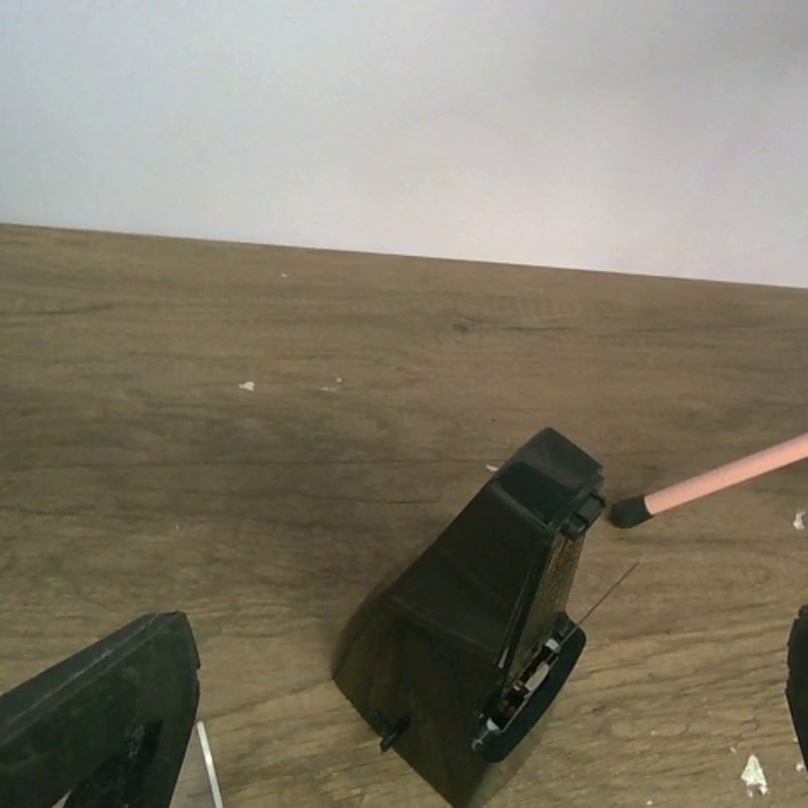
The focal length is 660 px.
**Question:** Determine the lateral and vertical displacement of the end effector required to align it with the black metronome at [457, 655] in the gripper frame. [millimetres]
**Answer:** left 13, down 125

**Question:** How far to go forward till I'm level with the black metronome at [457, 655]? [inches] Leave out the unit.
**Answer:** 4.8

